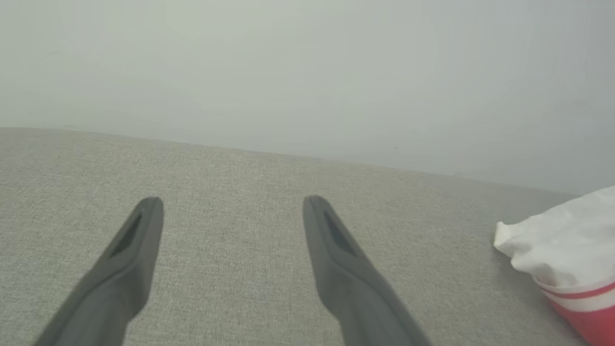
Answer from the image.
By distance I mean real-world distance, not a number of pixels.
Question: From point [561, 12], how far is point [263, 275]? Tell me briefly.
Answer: Approximately 60.2 cm.

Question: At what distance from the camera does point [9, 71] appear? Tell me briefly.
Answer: Depth: 51.3 cm.

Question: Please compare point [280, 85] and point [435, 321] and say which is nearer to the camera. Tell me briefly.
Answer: Point [435, 321] is the nearer one.

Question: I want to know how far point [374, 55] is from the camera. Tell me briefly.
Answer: Its depth is about 57.5 cm.

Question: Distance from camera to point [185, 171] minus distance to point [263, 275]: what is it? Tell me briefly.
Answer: 10.3 cm more distance.

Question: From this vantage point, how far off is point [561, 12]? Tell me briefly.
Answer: About 57.7 cm from the camera.

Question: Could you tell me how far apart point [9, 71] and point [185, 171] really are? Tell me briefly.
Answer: I'd say 43.6 cm.

